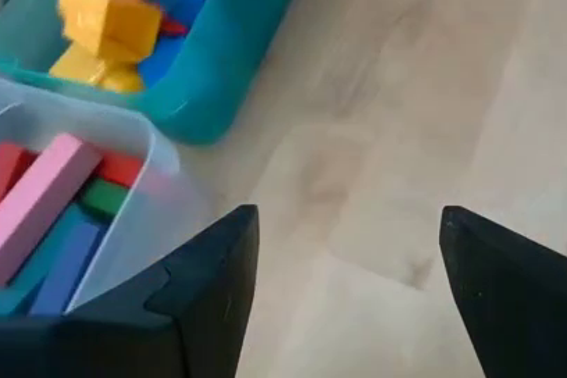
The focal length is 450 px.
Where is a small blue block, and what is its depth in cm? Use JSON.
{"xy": [157, 61], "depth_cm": 24.6}
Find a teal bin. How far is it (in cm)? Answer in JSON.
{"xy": [191, 102], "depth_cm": 21.7}
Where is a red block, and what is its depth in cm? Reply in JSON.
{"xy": [13, 157], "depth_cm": 22.6}
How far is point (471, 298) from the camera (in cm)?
9.0
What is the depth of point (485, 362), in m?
0.086
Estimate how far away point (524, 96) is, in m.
0.213
